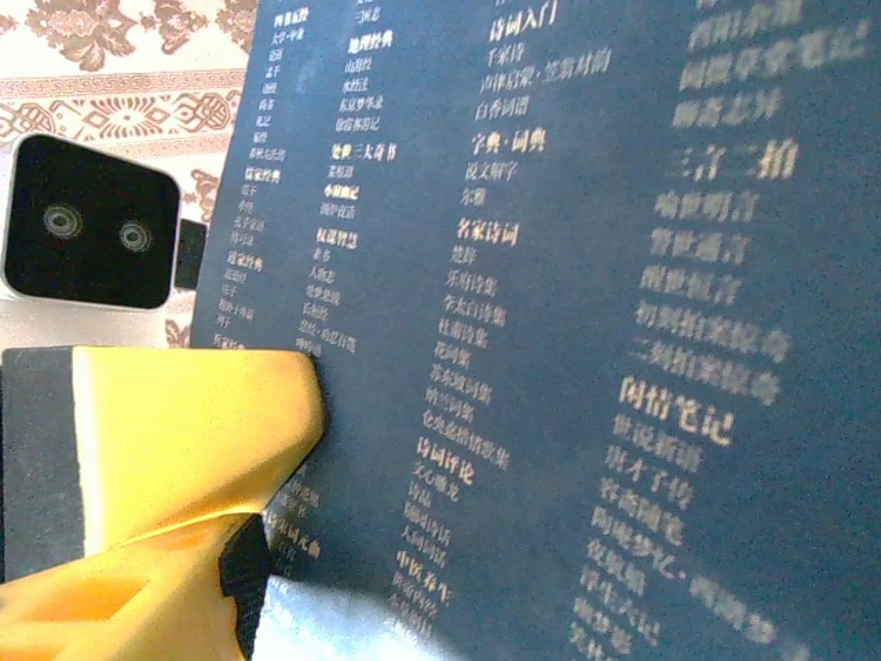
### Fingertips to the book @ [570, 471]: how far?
The gap is 0.041 m.

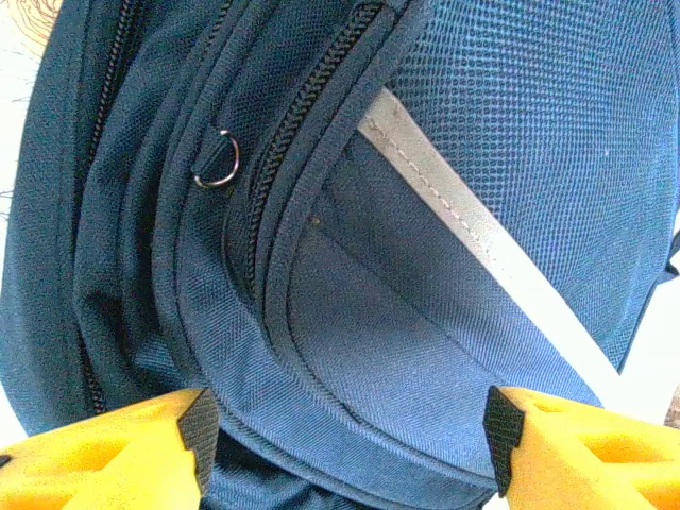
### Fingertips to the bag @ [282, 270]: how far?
The gap is 0.037 m.

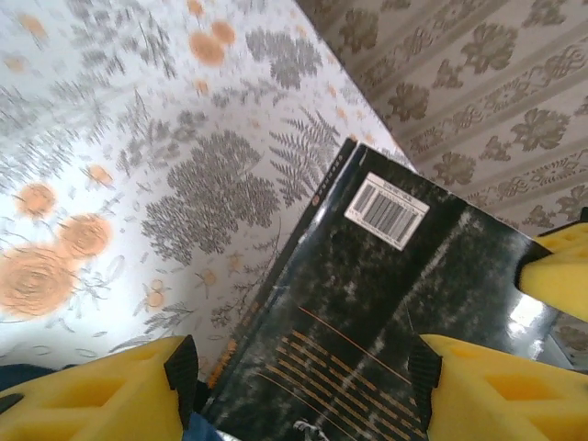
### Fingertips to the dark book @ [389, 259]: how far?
The gap is 0.119 m.

